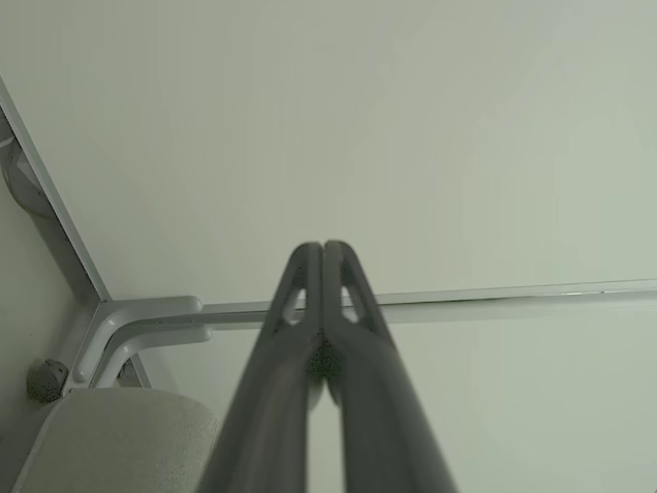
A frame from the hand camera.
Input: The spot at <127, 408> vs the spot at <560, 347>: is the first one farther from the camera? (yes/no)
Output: No.
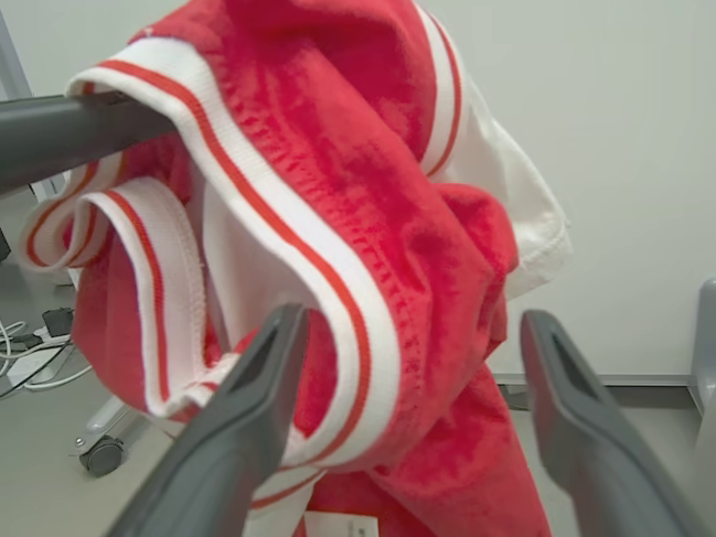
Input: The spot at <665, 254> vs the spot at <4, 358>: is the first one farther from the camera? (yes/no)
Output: No.
